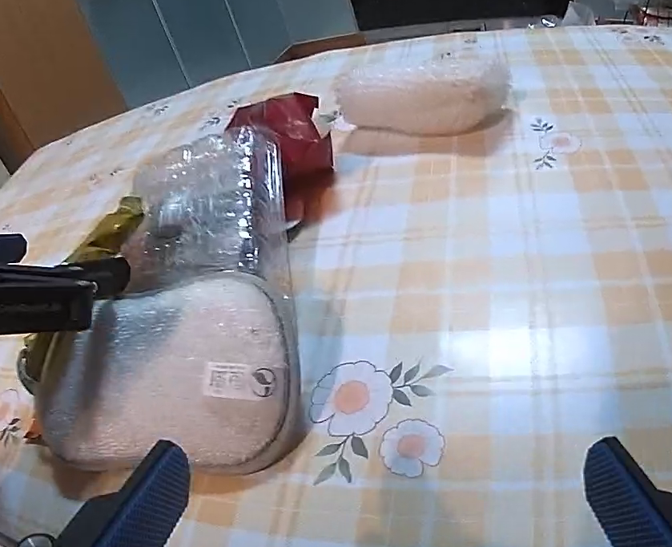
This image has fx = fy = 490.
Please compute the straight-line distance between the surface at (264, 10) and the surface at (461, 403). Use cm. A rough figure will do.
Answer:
204 centimeters
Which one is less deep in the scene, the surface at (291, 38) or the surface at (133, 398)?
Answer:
the surface at (133, 398)
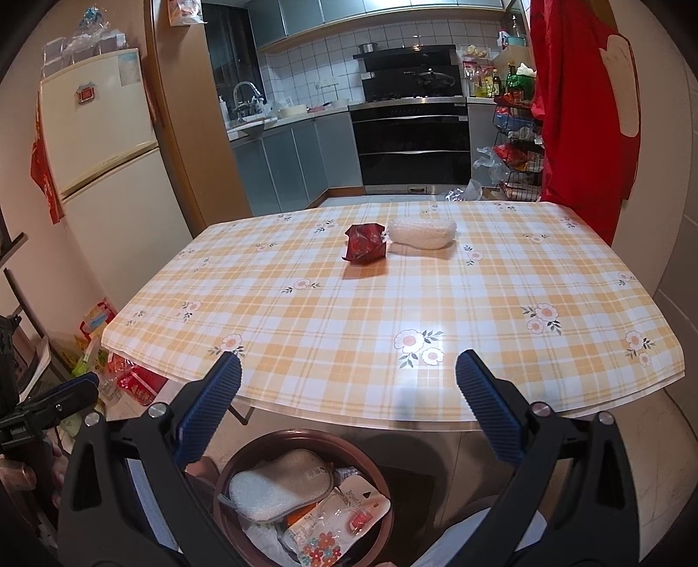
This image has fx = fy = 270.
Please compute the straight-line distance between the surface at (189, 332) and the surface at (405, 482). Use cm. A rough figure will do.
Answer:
55 centimeters
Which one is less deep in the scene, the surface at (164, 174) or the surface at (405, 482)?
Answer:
the surface at (405, 482)
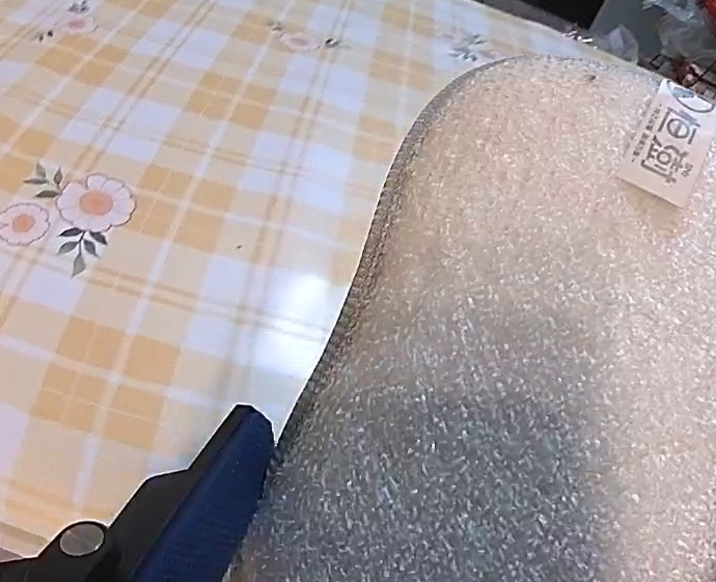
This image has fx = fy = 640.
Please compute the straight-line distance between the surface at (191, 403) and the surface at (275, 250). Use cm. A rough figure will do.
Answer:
9 centimeters
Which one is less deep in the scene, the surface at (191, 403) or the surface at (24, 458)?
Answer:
the surface at (24, 458)
